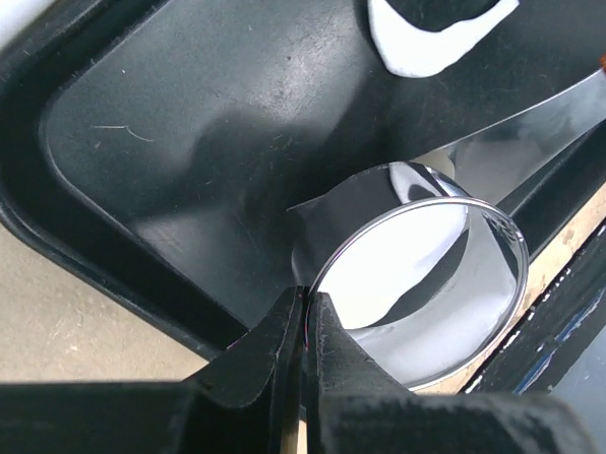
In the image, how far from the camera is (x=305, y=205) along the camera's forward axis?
0.646 ft

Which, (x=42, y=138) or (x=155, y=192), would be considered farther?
(x=155, y=192)

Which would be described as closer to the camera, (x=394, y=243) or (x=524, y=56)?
(x=394, y=243)

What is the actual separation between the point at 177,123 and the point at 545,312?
0.314m

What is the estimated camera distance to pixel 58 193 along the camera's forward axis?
14.7 centimetres

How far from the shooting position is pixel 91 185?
0.154 meters

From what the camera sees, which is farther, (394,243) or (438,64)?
(438,64)

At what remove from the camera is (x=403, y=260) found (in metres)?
0.156

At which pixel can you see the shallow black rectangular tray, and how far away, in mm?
[198,163], 168 mm

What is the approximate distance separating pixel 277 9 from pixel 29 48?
82 mm

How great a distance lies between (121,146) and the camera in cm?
15.4

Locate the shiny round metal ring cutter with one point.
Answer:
[495, 246]

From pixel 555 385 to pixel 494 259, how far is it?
1.039ft

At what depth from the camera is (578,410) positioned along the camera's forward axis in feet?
1.432

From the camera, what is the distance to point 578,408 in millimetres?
435

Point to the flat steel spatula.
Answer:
(524, 143)

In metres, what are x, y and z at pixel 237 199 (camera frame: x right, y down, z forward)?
(-0.027, -0.011, 0.181)

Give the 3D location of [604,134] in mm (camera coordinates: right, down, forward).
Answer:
(198, -61, 272)

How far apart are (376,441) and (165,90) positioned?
0.147m

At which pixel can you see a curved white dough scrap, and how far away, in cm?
(432, 41), 18.8 cm

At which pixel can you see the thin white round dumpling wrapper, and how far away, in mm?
(391, 274), 158 mm

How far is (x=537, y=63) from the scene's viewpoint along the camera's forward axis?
23.0 centimetres
